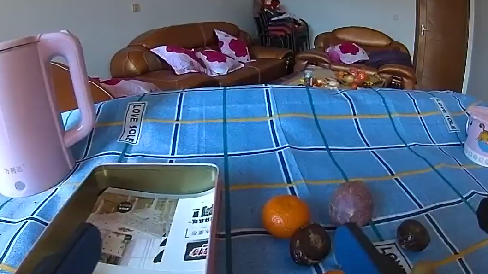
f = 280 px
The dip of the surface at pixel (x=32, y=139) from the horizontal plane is 81°.
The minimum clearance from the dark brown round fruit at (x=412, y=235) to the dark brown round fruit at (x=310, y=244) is 2.9 inches.
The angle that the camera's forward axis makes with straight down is 64°.
